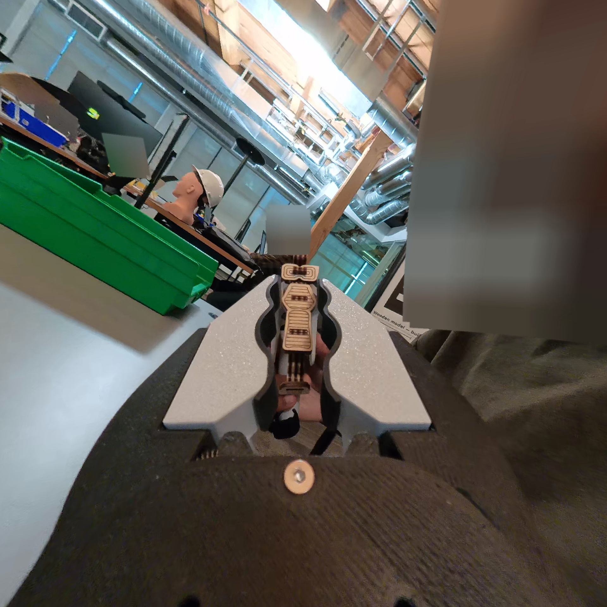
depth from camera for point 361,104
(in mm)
2370 mm
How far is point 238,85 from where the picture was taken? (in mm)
3956 mm
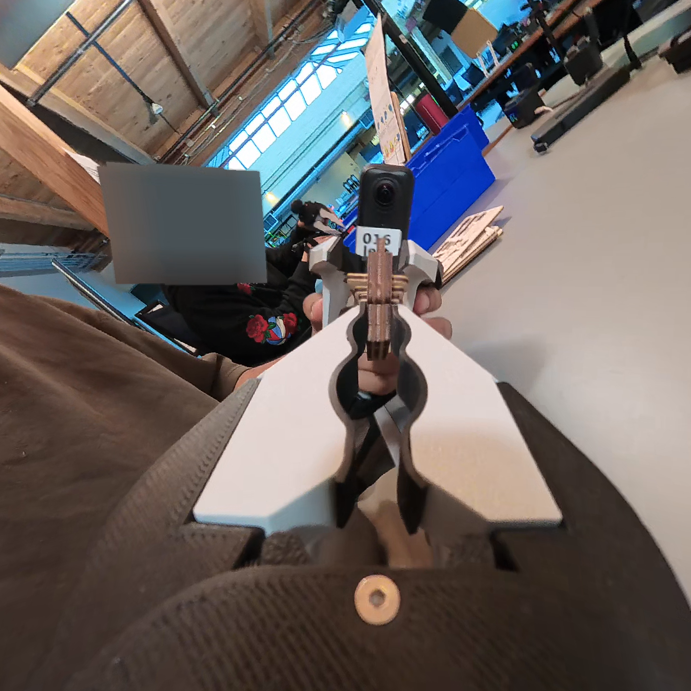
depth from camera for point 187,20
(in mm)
4068 mm
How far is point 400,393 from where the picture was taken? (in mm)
114 mm
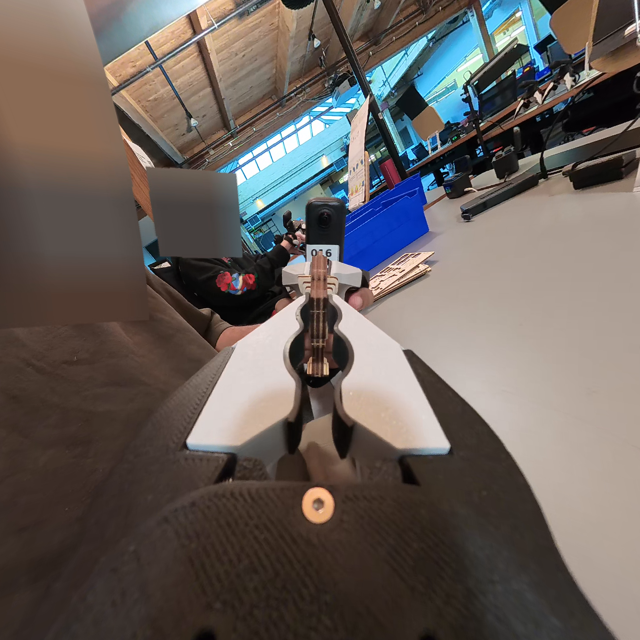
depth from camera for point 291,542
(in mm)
45 mm
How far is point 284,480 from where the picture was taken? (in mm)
236 mm
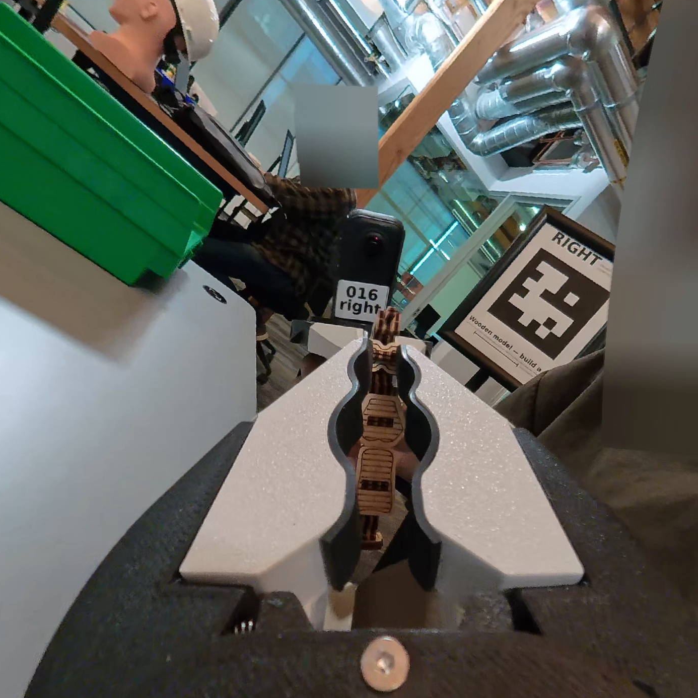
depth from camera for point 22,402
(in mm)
207 mm
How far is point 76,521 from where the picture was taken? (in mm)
172 mm
